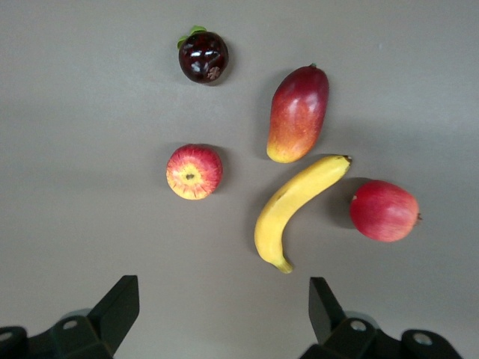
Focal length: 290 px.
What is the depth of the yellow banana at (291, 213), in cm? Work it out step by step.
Real size ≈ 16.6 cm
Opposite edges: (266, 260), (323, 157)
Size in the image = √((323 − 266)² + (260 − 157)²) = 118 px
Distance = focal length × real size ÷ size in the image = 290 × 16.6 ÷ 118 = 40.8 cm
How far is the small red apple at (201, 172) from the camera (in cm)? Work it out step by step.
Real size ≈ 7.0 cm
Opposite edges: (166, 169), (222, 175)
Size in the image = √((222 − 166)² + (175 − 169)²) = 56 px
Distance = focal length × real size ÷ size in the image = 290 × 7.0 ÷ 56 = 36.2 cm
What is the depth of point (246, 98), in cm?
39.3
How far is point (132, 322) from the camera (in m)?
0.141
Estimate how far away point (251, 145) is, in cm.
40.8
